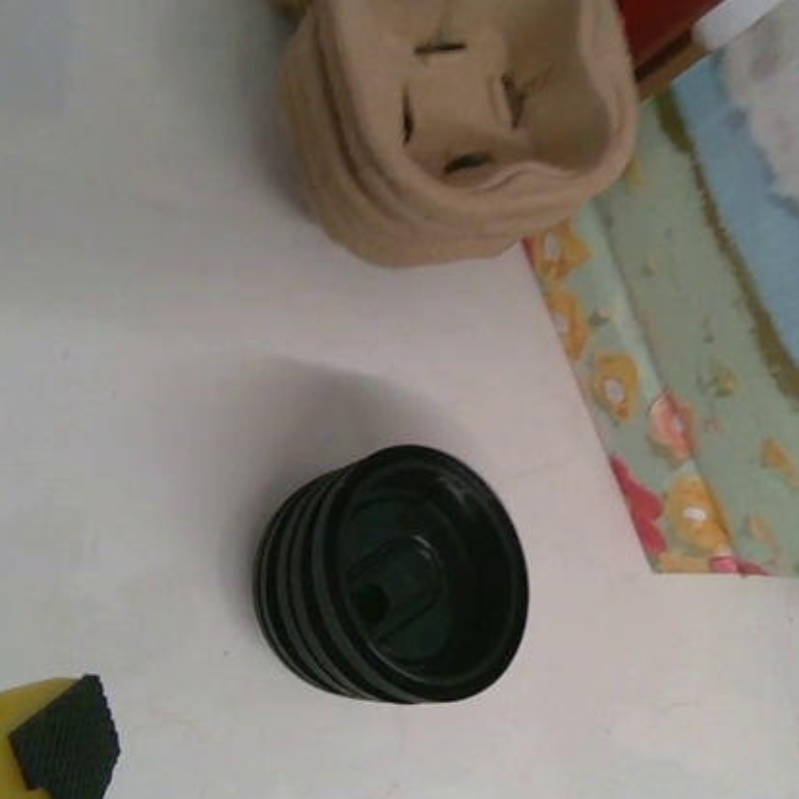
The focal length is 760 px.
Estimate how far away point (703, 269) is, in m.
0.301
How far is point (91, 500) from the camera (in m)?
0.278
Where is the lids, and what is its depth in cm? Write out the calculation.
Pixel: (394, 601)
Edges: (255, 575), (527, 575)
Size in the image = 527 - 255 = 272 px
Real size ≈ 10.4 cm
Distance = focal length × real size / size in the image = 760 × 10.4 / 272 = 29.1 cm
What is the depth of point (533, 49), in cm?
29.0
